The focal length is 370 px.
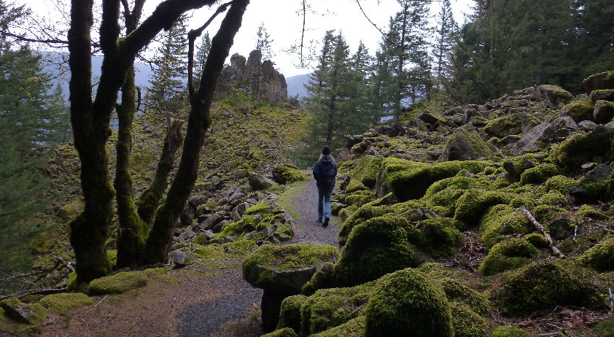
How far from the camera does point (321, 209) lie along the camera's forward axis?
34.4ft

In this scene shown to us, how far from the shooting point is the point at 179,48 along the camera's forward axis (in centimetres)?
781

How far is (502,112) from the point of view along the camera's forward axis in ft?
48.4

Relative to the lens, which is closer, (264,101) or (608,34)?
(608,34)

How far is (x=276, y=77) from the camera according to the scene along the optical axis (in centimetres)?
4763

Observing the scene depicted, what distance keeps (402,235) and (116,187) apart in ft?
20.3

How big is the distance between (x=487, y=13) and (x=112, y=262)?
84.9ft

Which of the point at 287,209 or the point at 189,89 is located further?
the point at 287,209

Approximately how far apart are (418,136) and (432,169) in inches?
354

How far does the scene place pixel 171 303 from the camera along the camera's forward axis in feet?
19.1

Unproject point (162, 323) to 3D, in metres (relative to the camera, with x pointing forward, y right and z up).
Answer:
(5.21, -2.06, -2.21)

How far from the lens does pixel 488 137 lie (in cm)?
1205

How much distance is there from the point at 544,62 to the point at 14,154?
2844cm

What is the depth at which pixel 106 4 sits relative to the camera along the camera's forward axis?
5253 mm

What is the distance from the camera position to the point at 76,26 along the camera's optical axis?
16.6 feet

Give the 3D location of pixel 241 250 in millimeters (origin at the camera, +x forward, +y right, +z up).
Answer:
(8514, -1524, -1911)

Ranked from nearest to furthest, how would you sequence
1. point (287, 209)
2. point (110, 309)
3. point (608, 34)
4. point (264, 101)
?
point (110, 309) < point (287, 209) < point (608, 34) < point (264, 101)

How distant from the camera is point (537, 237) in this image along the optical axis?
10.2ft

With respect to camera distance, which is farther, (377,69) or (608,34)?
(377,69)

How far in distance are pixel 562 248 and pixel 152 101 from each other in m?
8.37

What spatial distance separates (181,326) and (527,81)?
75.5 feet

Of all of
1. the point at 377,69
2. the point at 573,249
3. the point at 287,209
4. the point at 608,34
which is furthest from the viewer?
the point at 377,69

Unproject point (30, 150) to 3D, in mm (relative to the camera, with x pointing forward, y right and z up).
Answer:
(23676, -18075, 1172)
